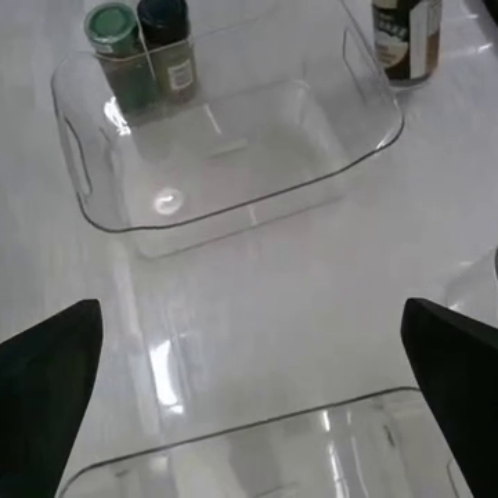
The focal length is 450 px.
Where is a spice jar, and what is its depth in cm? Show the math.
Pixel: (165, 26)
Endpoints: (150, 53), (191, 47)
Size in the image = sqrt((191 - 150)**2 + (53 - 47)**2) = 41 px
Actual size ~ 3.8 cm
Depth = focal length * actual size / size in the image = 450 * 3.8 / 41 = 41.7 cm
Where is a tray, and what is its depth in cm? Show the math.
Pixel: (192, 170)
Endpoints: (208, 32), (255, 224)
Size in the image = sqrt((255 - 208)**2 + (224 - 32)**2) = 198 px
Actual size ~ 18.4 cm
Depth = focal length * actual size / size in the image = 450 * 18.4 / 198 = 41.8 cm
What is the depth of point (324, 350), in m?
0.393
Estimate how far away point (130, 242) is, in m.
0.434
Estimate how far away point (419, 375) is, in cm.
10.3
